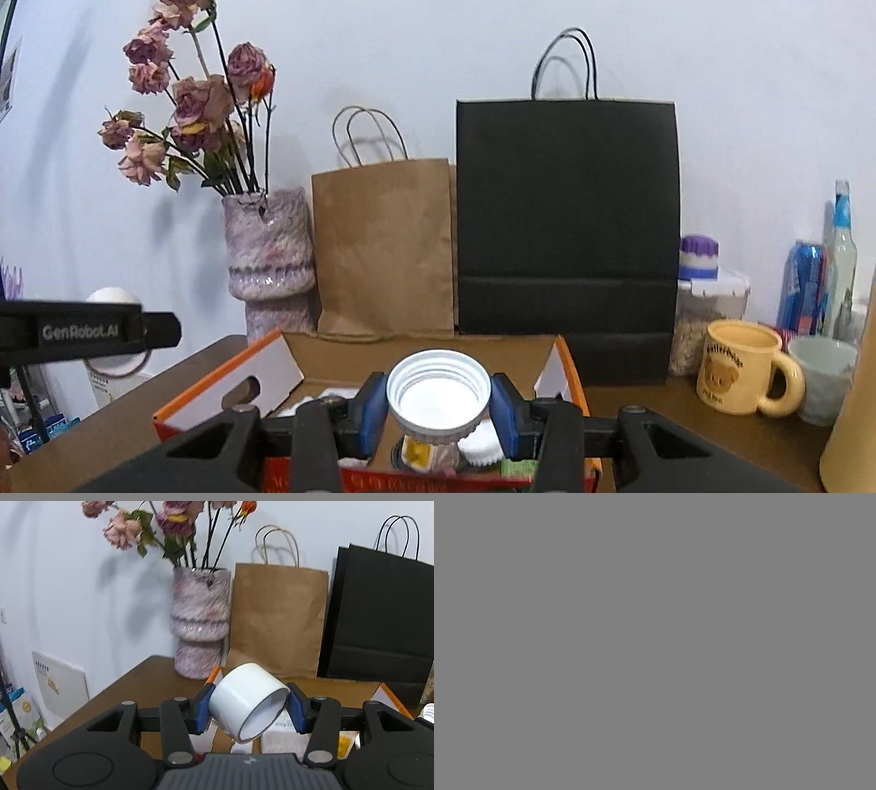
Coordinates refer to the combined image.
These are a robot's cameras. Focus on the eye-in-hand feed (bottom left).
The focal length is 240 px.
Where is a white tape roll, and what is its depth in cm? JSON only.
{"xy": [247, 702], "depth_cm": 11.7}
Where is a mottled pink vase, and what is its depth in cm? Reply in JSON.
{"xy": [201, 624], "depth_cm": 47.4}
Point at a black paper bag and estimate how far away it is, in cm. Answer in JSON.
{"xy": [384, 620], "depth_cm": 42.6}
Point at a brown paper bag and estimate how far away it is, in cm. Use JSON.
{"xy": [278, 620], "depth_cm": 50.5}
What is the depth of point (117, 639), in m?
0.666
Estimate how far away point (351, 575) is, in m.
0.422
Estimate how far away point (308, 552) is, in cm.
52.4
